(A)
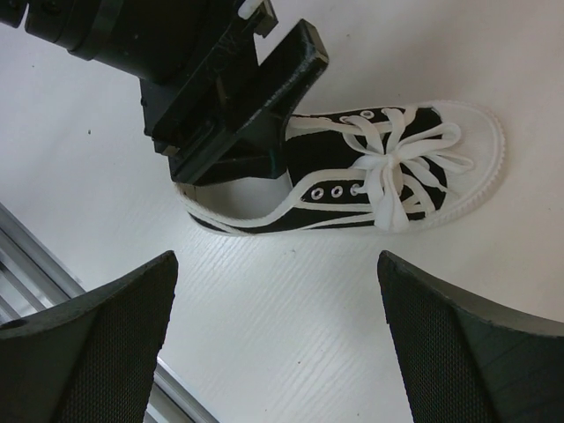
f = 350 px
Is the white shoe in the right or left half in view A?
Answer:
right
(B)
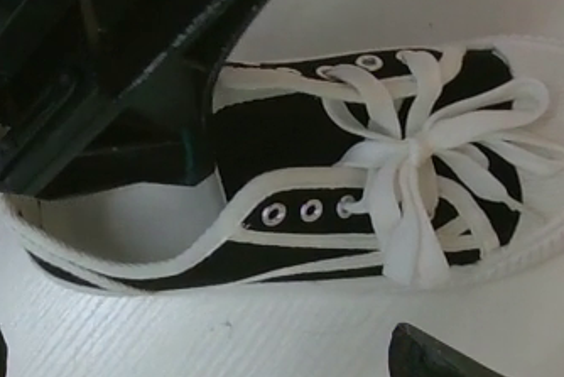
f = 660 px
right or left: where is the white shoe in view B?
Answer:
right
